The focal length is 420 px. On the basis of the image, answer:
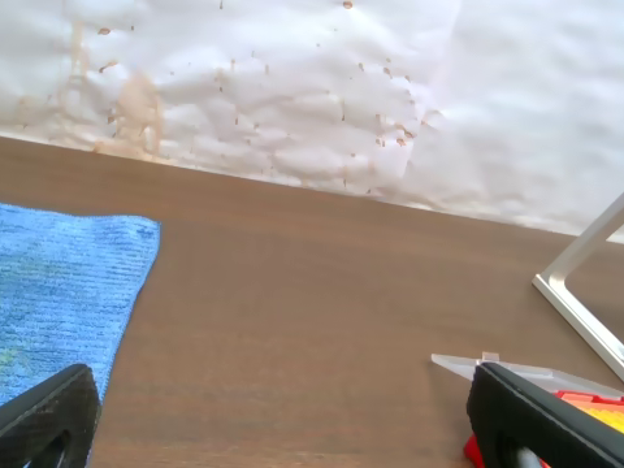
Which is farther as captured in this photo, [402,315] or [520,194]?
[520,194]

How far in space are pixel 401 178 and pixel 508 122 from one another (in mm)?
171

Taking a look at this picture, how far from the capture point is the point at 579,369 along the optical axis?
42.6 cm

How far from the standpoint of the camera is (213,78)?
550mm

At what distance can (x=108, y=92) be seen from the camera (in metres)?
0.54

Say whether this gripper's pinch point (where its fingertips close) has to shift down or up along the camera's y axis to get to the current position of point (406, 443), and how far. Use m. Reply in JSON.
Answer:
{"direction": "down", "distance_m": 0.109}

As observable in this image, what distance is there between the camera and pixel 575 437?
0.221 ft

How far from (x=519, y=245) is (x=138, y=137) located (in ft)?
1.89

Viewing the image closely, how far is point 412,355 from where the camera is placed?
379 mm

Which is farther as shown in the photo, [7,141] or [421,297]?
[7,141]

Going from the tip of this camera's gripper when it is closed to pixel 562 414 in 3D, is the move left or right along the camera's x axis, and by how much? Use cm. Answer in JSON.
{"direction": "right", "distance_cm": 5.0}

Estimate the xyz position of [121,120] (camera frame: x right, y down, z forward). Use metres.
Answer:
(-0.262, -0.157, 0.557)

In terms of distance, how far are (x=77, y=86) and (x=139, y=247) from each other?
11.13 inches

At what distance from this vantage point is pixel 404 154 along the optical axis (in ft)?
2.10

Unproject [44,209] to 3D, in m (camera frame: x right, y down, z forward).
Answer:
(-0.281, -0.025, 0.417)

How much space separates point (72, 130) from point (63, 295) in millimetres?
328

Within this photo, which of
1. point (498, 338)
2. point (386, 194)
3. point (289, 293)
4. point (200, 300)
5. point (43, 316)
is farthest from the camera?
point (386, 194)

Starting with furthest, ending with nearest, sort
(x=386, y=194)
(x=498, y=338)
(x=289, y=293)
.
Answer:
(x=386, y=194), (x=498, y=338), (x=289, y=293)

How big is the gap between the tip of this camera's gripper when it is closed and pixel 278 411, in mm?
214

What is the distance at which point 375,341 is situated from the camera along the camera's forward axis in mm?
381

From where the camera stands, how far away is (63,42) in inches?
19.74

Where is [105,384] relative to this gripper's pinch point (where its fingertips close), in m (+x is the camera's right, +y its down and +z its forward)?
(-0.129, 0.064, 0.173)

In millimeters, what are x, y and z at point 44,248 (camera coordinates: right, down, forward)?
(-244, 14, 362)

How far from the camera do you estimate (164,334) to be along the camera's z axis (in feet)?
1.05

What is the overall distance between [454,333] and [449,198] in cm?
31.4

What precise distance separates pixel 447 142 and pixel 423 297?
280mm
